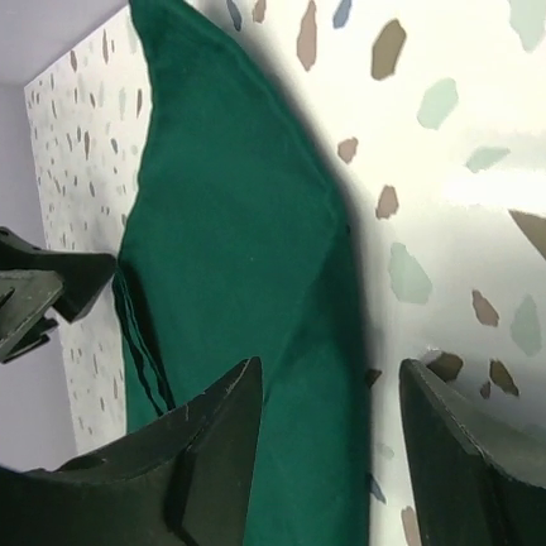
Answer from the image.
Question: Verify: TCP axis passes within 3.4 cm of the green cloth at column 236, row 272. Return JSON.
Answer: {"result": false}

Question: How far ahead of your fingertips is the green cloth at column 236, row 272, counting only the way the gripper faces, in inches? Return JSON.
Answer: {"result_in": 3.0}

